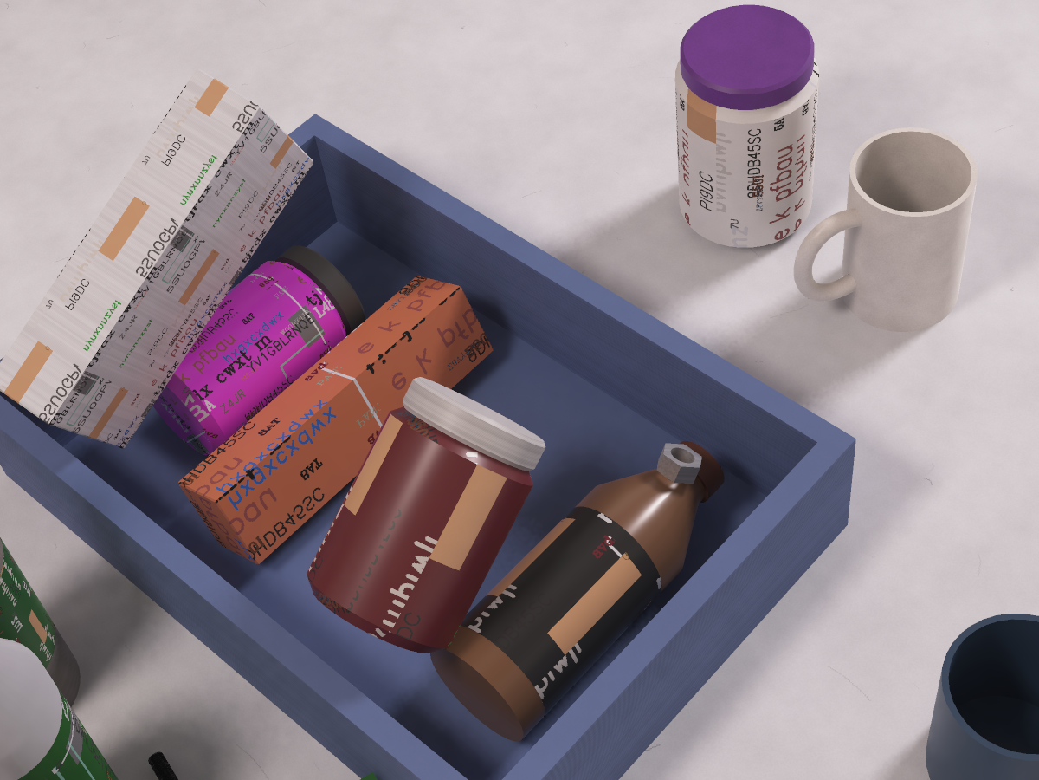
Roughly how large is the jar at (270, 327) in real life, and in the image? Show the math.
True size ≈ 12.4 cm
Edges: (164, 420), (337, 270)
Size in the image = √((337 - 164)² + (420 - 270)²) = 229 px
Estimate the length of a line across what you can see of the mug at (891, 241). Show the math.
True size ≈ 11.1 cm
Edges: (859, 318), (939, 132)
Size in the image = √((939 - 859)² + (318 - 132)²) = 202 px
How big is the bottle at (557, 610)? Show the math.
True size ≈ 17.3 cm
Edges: (466, 706), (708, 452)
Size in the image = √((708 - 466)² + (706 - 452)²) = 351 px
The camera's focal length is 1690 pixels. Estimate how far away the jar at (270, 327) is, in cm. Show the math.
Distance = focal length · true size / size in the image = 1690 · 12.4 / 229 = 91.5 cm
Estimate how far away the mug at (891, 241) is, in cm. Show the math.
Distance = focal length · true size / size in the image = 1690 · 11.1 / 202 = 92.9 cm
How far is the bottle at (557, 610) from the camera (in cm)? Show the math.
Distance = focal length · true size / size in the image = 1690 · 17.3 / 351 = 83.3 cm
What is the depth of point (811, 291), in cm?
92.0
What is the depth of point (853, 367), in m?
0.931
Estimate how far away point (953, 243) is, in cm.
89.6
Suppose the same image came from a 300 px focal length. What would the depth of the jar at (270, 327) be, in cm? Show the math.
Distance = focal length · true size / size in the image = 300 · 12.4 / 229 = 16.2 cm
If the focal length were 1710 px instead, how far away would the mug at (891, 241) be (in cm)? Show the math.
Distance = focal length · true size / size in the image = 1710 · 11.1 / 202 = 94.0 cm
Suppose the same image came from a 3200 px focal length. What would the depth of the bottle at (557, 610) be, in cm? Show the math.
Distance = focal length · true size / size in the image = 3200 · 17.3 / 351 = 157.7 cm
